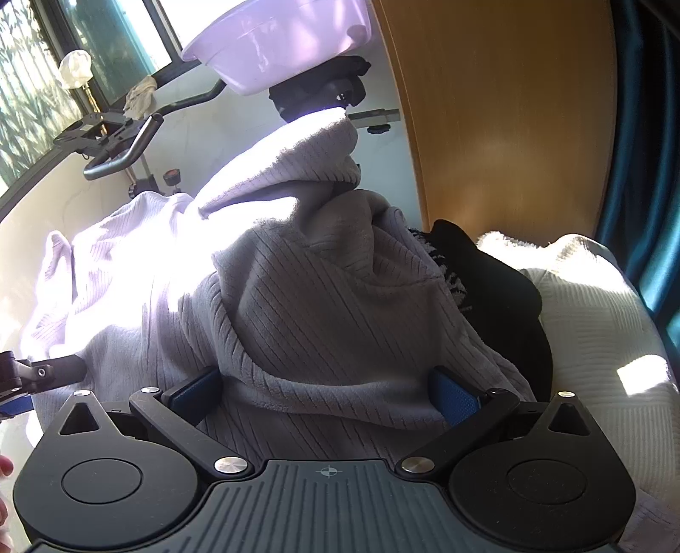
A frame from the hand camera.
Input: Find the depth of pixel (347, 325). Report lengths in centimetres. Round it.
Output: 13
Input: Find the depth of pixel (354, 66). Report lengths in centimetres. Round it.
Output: 56
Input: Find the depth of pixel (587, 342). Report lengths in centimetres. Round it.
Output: 21
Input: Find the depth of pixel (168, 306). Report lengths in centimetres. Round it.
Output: 15
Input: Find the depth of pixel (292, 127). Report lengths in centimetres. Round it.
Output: 16
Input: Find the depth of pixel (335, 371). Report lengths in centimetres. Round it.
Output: 12
